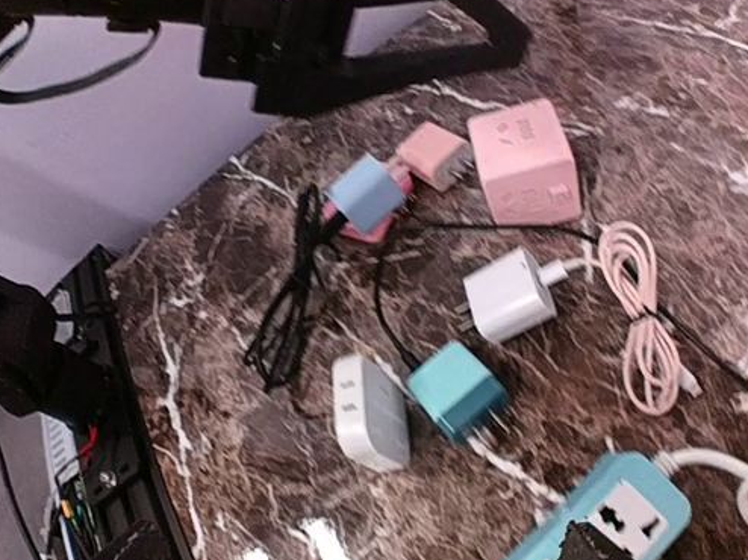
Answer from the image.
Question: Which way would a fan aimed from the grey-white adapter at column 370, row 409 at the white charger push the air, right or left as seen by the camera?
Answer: right

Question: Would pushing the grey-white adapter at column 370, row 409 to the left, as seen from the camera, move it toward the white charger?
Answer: no

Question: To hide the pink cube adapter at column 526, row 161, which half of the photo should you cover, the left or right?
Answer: right

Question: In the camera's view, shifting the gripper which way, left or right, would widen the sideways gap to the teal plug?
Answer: left

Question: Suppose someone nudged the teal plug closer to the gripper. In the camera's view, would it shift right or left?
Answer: left

